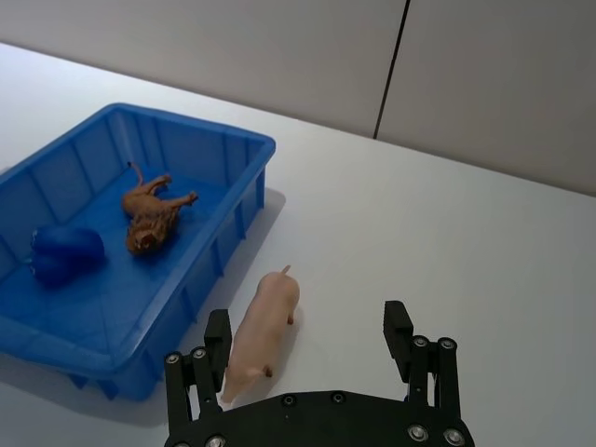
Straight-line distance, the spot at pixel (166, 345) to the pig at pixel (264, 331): 68 millimeters.
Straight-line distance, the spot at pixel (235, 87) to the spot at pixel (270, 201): 229 millimeters.
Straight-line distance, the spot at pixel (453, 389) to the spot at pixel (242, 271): 214 millimeters.
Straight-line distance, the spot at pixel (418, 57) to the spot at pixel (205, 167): 271 millimeters.
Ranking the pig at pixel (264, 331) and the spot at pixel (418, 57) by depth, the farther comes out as the spot at pixel (418, 57).
